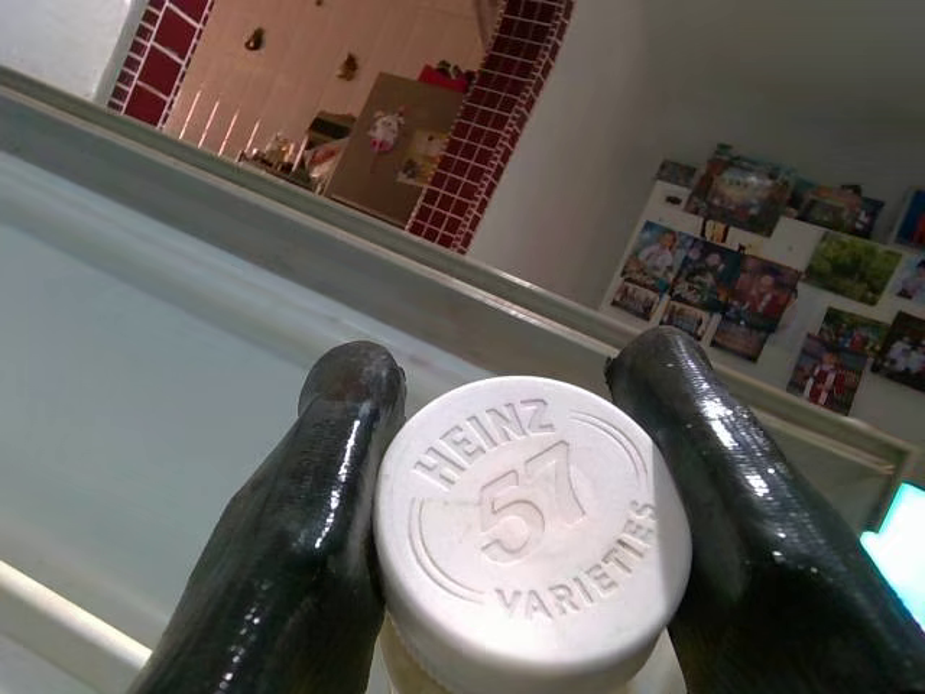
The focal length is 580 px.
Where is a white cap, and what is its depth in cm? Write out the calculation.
Position in the image: (535, 535)
Endpoints: (376, 535), (688, 535)
Apparent size = 688 - 376 = 312 px
True size: about 3.6 cm
Distance = focal length * true size / apparent size = 580 * 3.6 / 312 = 6.7 cm
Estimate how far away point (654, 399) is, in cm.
8.1
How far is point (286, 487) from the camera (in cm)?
6.3
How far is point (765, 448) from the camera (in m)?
0.068
